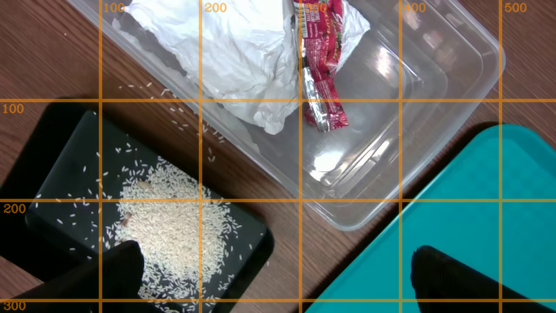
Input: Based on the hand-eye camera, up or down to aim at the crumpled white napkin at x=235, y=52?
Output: Up
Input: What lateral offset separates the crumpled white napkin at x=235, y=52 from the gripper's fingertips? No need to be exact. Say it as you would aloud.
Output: Four centimetres left
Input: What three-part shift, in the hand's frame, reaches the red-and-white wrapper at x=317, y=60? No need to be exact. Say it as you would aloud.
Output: Four centimetres right, four centimetres up, twenty-one centimetres forward
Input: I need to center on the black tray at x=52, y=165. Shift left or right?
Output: Left
